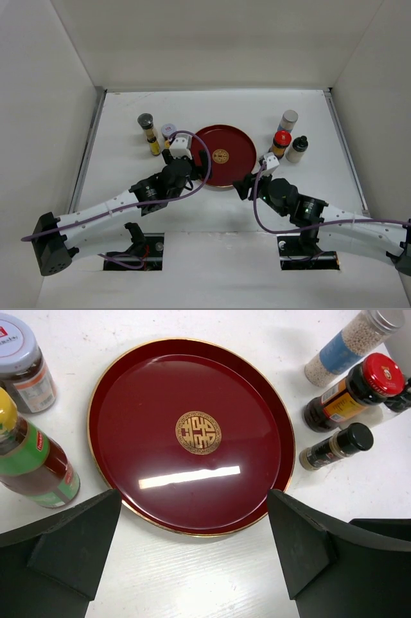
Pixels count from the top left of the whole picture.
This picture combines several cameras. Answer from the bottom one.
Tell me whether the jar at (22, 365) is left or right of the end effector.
left
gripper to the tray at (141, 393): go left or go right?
left
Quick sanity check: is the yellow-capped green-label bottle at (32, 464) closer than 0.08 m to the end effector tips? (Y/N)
N
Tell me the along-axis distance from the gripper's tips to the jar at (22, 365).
14.7 cm
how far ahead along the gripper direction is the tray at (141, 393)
23.2 cm
